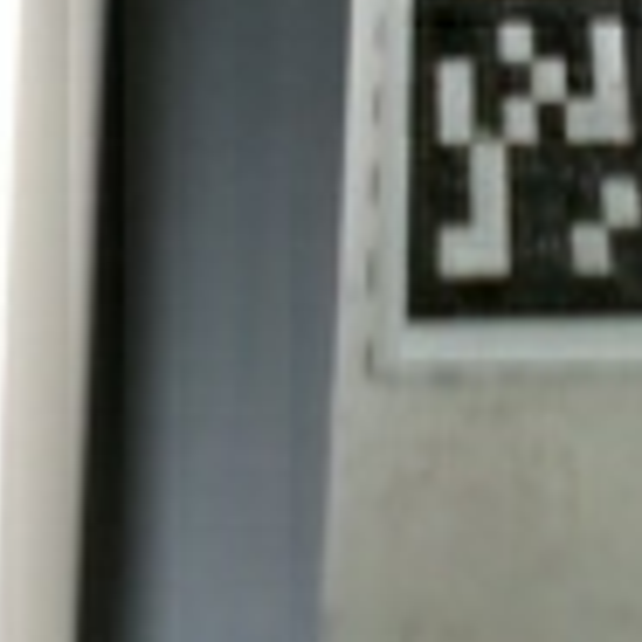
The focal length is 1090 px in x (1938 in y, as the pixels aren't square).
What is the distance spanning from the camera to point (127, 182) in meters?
0.211

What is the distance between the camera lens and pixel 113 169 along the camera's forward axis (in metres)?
0.211

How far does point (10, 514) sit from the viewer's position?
0.648 ft

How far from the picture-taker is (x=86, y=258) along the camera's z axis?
8.30 inches

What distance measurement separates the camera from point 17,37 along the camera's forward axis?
18.9 cm

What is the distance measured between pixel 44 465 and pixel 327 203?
5.7cm

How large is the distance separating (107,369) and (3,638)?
3.3 centimetres

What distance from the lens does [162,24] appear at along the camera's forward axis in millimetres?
208

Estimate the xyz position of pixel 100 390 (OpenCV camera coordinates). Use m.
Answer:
(-0.041, 0.007, 0.214)

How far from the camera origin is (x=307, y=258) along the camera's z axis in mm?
202

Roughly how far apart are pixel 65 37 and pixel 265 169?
1.46 inches

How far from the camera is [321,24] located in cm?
20.0

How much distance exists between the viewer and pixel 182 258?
208mm

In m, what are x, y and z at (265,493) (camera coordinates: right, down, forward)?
(-0.010, 0.018, 0.205)

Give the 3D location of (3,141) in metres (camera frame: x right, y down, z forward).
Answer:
(-0.052, -0.017, 0.191)
